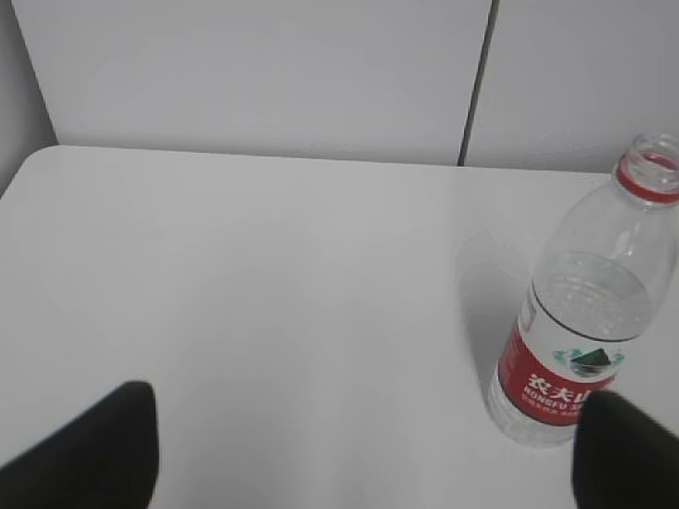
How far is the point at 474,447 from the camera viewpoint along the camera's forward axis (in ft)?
1.311

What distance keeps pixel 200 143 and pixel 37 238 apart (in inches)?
6.91

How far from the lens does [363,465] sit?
39.0 cm

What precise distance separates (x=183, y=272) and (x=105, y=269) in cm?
6.1

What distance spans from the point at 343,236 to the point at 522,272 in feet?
0.508

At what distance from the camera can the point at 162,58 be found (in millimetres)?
558

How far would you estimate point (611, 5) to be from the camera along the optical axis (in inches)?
20.00

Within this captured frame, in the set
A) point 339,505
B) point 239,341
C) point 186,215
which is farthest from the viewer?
point 186,215

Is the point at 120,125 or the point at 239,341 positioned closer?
the point at 239,341

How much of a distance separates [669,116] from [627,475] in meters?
0.586

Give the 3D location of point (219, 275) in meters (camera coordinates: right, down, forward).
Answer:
(-0.096, 0.017, 0.503)

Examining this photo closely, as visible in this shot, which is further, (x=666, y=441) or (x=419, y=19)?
(x=419, y=19)

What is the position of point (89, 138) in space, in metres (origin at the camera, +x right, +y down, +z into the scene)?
(-0.245, -0.114, 0.623)

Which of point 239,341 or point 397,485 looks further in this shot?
point 239,341

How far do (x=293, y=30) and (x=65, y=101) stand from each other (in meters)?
0.230

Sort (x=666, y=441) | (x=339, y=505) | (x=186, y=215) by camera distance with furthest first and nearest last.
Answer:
(x=186, y=215) → (x=339, y=505) → (x=666, y=441)

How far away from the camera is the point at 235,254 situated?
0.521m

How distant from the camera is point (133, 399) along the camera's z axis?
0.108 m

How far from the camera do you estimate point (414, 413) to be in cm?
41.7

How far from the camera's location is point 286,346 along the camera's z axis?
1.488 ft

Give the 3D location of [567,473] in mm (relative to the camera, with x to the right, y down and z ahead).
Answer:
(143, 137, 389)

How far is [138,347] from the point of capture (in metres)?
0.450

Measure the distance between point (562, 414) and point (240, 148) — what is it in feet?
1.319
